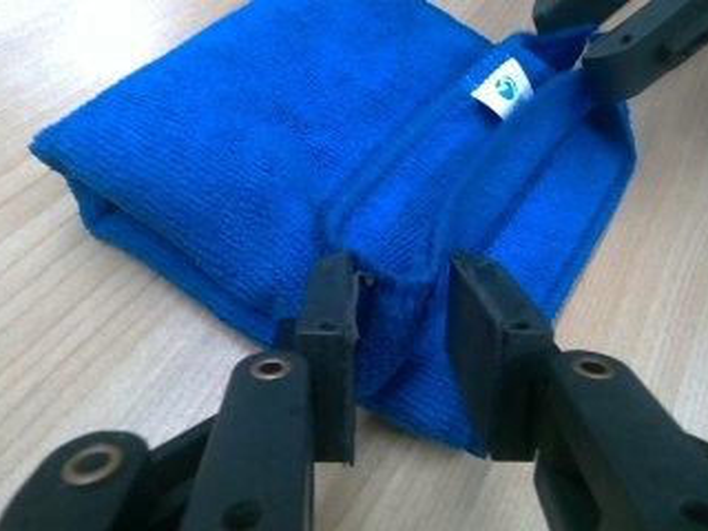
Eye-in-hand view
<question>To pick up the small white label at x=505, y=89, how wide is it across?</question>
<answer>Approximately 1.2 centimeters.</answer>
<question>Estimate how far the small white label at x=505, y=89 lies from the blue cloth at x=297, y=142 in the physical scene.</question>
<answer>The distance is about 6.8 centimeters.</answer>
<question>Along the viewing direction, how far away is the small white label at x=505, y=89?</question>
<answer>Roughly 14.8 centimeters from the viewpoint.</answer>
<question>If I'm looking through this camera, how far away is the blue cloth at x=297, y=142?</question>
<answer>I'd estimate 13.5 centimeters.</answer>
